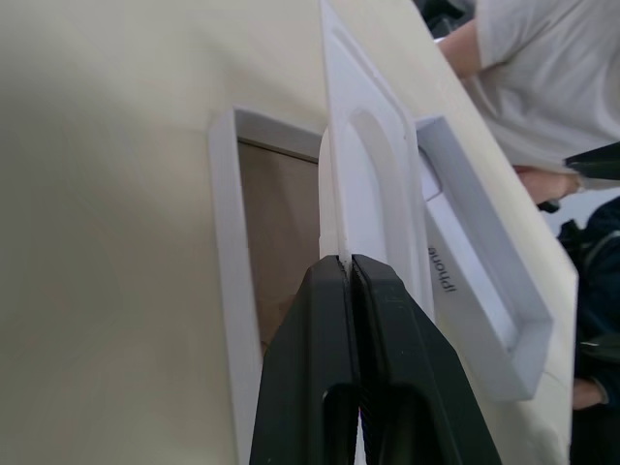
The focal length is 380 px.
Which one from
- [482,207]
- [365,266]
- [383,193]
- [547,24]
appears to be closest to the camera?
[365,266]

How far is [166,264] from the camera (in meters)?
0.12

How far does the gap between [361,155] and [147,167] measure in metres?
0.08

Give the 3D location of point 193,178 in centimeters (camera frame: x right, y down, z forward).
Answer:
(-4.4, -2.1, 14.3)

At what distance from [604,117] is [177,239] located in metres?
0.83

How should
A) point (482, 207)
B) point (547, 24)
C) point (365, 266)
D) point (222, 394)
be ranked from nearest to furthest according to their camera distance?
point (365, 266) < point (222, 394) < point (482, 207) < point (547, 24)

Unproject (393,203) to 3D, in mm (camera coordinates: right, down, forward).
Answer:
(38, -15, 178)

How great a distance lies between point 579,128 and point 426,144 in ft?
1.89

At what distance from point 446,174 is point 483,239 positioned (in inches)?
2.51

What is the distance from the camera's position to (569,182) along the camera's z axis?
80.6cm

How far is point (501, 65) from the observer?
2.382ft

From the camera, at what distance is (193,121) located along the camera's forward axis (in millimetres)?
152

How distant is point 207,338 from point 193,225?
4.0 centimetres

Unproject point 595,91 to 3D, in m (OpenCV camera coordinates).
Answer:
(0.509, -0.259, 0.676)

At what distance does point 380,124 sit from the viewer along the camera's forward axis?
0.557ft

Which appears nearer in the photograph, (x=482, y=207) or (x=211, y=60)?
(x=211, y=60)

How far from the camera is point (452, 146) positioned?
12.34 inches

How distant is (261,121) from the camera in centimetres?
16.5

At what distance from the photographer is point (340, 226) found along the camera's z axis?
104 millimetres

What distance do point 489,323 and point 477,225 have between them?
10.9cm

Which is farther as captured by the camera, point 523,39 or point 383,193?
point 523,39

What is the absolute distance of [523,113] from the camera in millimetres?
743

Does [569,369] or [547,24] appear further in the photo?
[547,24]
